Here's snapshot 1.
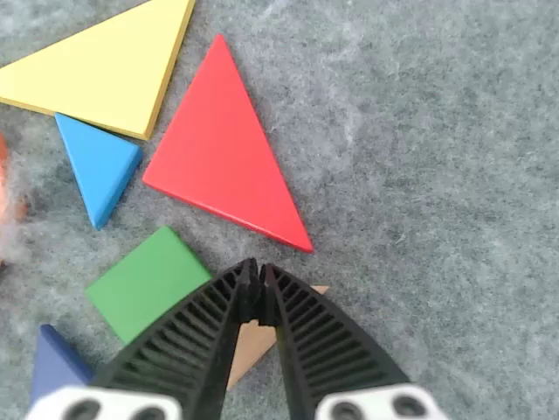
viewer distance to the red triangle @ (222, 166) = 146 mm
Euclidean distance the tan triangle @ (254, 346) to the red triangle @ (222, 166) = 65 mm
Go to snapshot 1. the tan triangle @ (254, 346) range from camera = 134 mm
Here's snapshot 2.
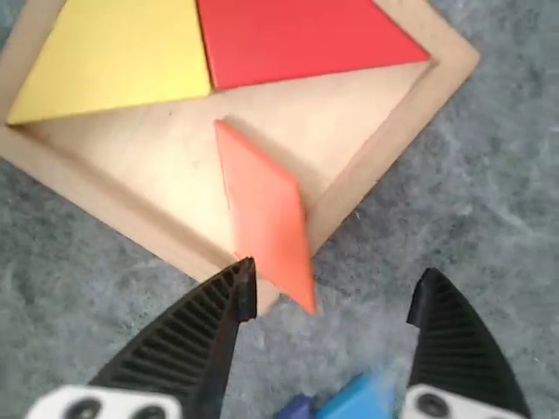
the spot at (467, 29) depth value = 132 mm
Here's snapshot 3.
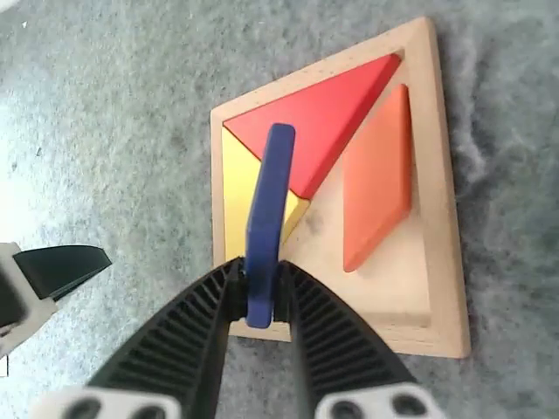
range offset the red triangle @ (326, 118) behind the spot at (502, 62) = 34 mm
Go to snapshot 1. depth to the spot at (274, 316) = 116 mm
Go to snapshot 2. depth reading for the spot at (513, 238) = 156 mm
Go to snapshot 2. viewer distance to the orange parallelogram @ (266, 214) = 138 mm
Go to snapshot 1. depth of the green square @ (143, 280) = 135 mm
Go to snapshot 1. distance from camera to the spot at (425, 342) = 145 mm
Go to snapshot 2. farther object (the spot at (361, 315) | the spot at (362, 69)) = The spot at (361, 315)
